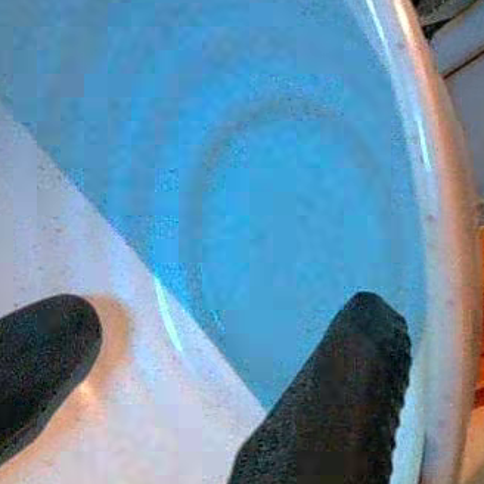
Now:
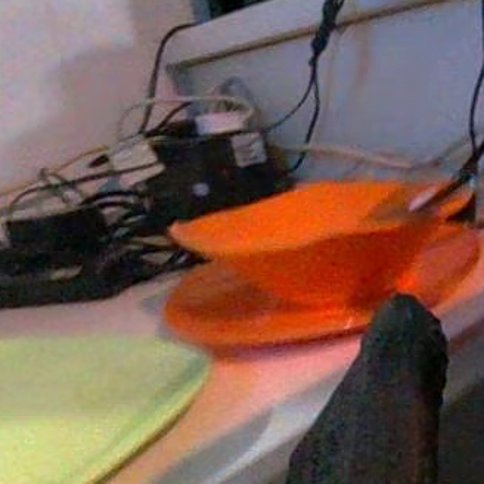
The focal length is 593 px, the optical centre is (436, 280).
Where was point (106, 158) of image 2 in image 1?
hidden
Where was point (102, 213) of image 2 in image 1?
hidden
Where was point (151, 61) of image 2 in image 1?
hidden
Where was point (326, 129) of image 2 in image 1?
hidden
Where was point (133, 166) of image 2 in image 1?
hidden
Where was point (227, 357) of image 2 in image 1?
hidden
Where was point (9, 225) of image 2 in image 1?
hidden
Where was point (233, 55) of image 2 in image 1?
hidden
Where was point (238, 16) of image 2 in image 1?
hidden
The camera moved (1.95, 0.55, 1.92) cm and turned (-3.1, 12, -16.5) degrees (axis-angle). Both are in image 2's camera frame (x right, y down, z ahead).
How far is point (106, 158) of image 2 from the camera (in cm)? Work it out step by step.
Same point in image 1: hidden, so can't triangulate
Depth ~ 65.4 cm
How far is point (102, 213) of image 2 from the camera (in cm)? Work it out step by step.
Same point in image 1: hidden, so can't triangulate
Depth ~ 54.0 cm
